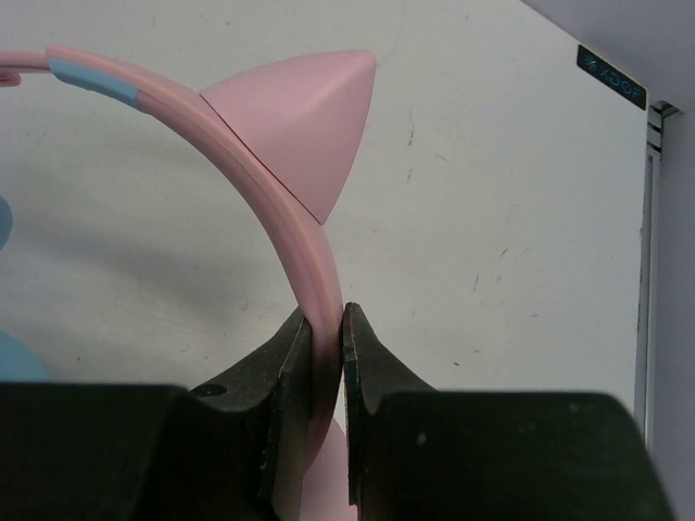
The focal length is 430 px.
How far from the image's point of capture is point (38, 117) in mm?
259

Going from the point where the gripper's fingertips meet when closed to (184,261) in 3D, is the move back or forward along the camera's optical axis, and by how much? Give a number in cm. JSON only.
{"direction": "forward", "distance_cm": 12.2}

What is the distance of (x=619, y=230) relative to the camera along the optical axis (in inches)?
16.91

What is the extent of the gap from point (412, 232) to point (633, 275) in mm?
253

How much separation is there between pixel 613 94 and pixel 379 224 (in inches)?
13.92

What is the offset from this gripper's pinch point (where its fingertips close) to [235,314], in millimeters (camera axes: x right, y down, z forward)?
(-67, 14, 126)

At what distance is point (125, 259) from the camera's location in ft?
0.849

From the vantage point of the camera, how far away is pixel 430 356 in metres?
0.319

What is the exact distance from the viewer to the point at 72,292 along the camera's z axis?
0.245m

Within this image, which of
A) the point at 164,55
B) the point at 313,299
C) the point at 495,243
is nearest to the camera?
the point at 313,299

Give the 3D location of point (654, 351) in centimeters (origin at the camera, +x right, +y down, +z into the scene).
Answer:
(31.4, 8.6, 43.1)

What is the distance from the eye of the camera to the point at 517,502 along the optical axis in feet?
0.097

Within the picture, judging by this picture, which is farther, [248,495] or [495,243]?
[495,243]

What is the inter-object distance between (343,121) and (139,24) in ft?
0.850

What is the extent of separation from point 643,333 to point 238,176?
0.455m

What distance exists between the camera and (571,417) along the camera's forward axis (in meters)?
0.033

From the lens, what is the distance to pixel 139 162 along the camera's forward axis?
275 mm

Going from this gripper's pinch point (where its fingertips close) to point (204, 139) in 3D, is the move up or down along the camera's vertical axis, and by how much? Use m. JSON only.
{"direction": "up", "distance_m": 0.049}

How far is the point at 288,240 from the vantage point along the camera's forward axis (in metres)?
0.114

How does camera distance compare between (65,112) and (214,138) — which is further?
(65,112)

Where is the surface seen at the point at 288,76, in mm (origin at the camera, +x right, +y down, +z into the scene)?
(-17, -53, 118)

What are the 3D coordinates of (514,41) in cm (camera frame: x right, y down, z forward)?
(17.2, -23.3, 43.6)

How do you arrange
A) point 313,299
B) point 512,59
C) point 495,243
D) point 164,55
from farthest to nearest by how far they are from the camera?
1. point 512,59
2. point 495,243
3. point 164,55
4. point 313,299

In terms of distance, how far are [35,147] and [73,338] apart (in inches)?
4.69

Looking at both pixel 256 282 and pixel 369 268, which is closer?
pixel 256 282

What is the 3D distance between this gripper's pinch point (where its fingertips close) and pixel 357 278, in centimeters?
16.3

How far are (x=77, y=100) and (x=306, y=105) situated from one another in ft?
0.765
